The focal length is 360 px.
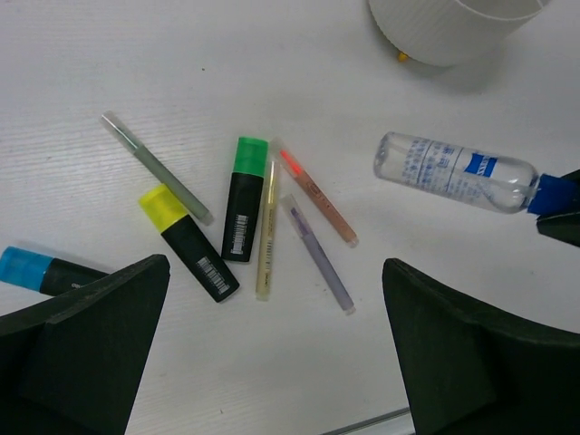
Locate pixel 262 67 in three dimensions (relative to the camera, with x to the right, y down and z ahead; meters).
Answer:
(-0.022, -0.142, 0.322)

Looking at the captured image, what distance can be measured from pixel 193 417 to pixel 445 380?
25.3 cm

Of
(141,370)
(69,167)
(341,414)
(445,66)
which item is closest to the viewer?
(141,370)

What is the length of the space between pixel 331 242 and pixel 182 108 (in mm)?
175

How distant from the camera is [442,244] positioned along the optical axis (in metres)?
0.344

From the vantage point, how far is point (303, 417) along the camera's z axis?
30.2cm

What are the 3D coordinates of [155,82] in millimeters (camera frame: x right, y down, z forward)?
(-112, -120, 301)

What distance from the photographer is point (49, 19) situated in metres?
0.287

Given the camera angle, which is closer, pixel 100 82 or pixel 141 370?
pixel 141 370

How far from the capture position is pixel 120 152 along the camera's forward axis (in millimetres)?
289

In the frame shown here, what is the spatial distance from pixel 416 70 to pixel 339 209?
16.8 centimetres

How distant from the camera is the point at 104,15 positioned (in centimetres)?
29.7

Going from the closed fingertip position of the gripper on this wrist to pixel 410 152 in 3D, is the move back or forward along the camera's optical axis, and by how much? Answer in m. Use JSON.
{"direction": "forward", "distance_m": 0.054}

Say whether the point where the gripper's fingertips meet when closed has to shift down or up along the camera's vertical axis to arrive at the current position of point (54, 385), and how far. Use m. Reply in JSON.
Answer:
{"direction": "down", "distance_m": 0.019}

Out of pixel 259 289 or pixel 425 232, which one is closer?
pixel 259 289

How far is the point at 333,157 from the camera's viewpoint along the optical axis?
1.077 ft

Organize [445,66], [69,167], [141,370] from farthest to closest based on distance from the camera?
[445,66] > [69,167] > [141,370]

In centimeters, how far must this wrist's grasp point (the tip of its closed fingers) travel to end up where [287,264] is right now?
16.2

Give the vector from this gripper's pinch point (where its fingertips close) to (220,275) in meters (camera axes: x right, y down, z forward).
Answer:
(-0.048, 0.026, 0.136)

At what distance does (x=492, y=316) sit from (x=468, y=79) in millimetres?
362

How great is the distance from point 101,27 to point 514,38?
0.420 metres

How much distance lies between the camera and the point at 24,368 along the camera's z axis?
0.069 metres

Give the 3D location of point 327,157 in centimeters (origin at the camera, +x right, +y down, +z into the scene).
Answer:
(3.8, -6.1, 32.7)

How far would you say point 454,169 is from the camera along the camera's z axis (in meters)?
0.192

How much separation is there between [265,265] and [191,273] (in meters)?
0.062

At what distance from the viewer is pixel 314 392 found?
30.6 cm

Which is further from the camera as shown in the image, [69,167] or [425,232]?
[425,232]
